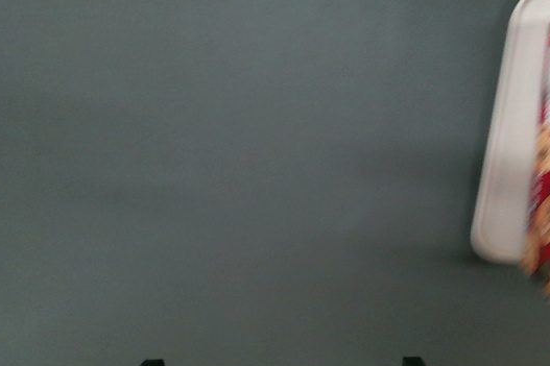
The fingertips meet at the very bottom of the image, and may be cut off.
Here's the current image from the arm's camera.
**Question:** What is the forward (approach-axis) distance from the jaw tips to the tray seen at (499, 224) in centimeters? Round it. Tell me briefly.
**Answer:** About 27 cm.

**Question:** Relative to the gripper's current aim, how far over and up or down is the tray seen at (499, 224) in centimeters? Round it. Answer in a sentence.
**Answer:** Adjust 21 cm to the right and 1 cm up.

